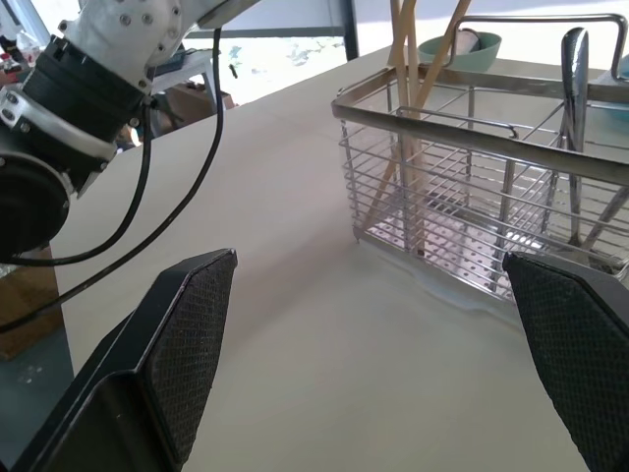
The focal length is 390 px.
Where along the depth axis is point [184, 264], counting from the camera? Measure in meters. Roughly 0.084 meters from the viewpoint.
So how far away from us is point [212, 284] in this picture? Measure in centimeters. I'd estimate 8.5 centimeters.
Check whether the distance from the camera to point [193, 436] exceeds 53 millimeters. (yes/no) yes
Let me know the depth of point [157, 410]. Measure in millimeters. It's about 60 millimeters away.
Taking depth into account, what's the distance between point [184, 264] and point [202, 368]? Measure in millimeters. 22 millimeters
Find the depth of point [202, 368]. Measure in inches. About 3.0 inches from the camera.
